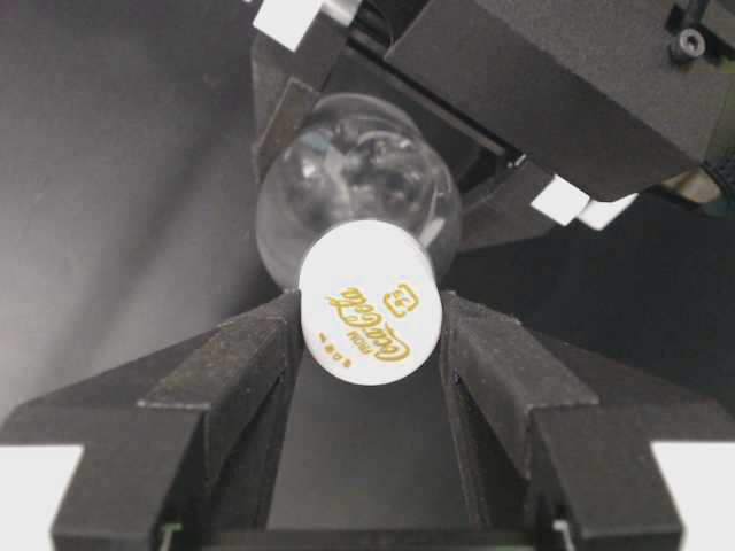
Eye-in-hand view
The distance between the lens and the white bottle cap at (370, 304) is 17.0 cm.
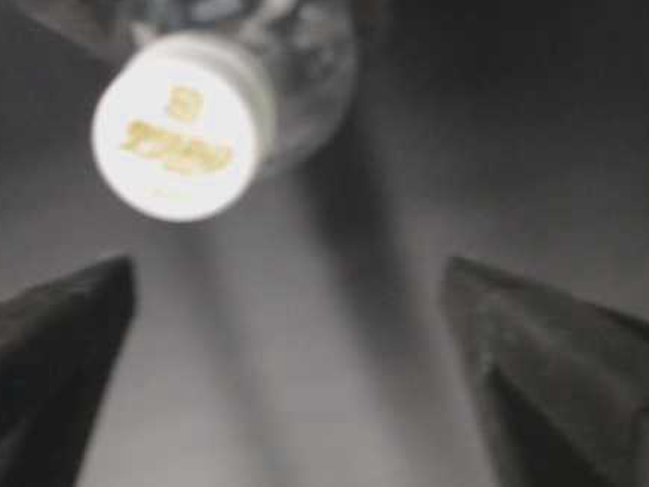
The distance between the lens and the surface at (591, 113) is 38.1 cm.
